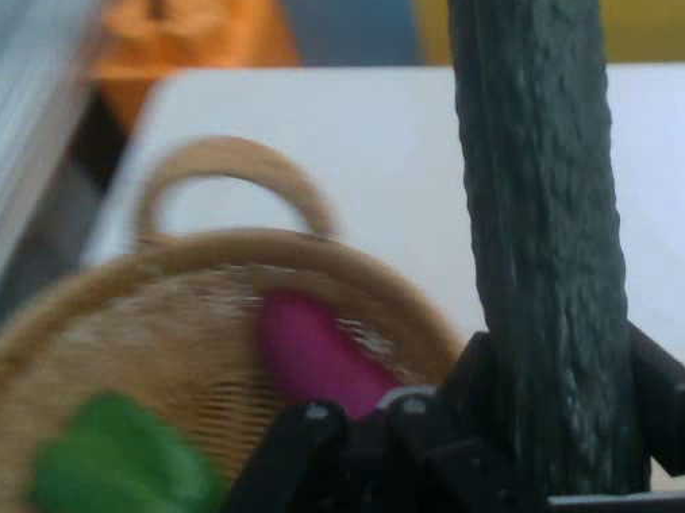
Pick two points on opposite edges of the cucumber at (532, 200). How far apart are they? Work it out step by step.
Actual size ≈ 2.8 cm
Edges: (468, 207), (613, 193)
Size in pixels = sqrt((613 - 468)^2 + (207 - 193)^2) = 146 px
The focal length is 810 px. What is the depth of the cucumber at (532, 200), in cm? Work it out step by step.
Distance = focal length * actual size / size in pixels = 810 * 2.8 / 146 = 15.5 cm
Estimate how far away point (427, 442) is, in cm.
12.3
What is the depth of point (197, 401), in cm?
42.5
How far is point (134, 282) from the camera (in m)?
0.415
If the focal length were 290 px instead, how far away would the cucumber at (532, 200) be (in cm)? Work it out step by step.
Distance = focal length * actual size / size in pixels = 290 * 2.8 / 146 = 5.6 cm
